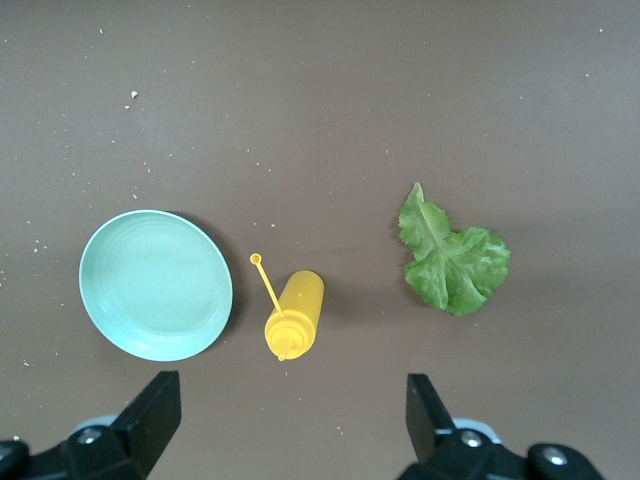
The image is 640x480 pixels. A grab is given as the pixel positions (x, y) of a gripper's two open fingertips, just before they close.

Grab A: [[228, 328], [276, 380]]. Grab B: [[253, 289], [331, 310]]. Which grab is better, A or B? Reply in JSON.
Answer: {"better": "B", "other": "misses"}

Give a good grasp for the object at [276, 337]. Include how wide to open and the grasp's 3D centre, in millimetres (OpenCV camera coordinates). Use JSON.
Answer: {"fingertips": [[261, 332], [324, 318]], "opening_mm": 63, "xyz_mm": [-29, 81, 373]}

